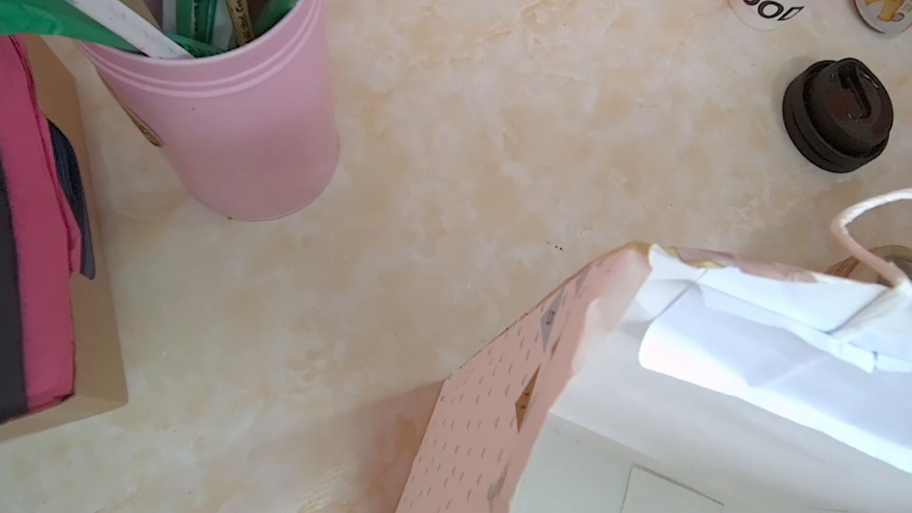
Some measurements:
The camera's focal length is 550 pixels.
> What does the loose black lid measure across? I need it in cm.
9 centimetres.
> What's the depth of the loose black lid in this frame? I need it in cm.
44 centimetres.
